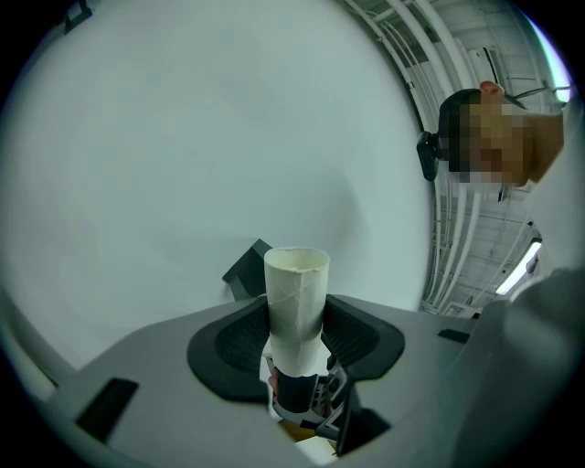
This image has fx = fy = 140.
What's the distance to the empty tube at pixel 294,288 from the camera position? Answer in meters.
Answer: around 0.074 m
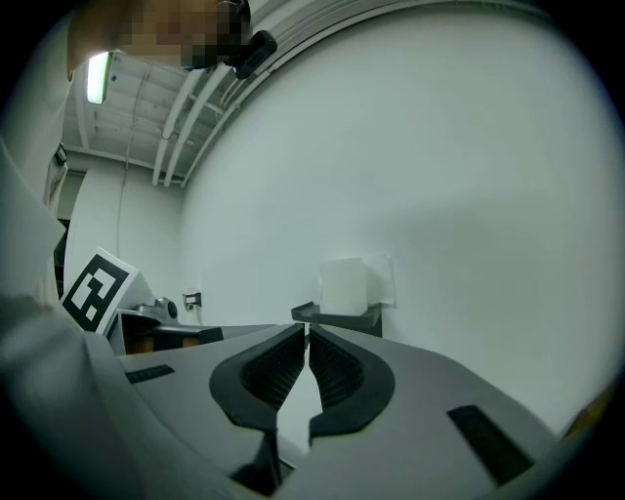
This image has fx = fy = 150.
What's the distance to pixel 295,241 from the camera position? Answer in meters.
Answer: around 0.406 m
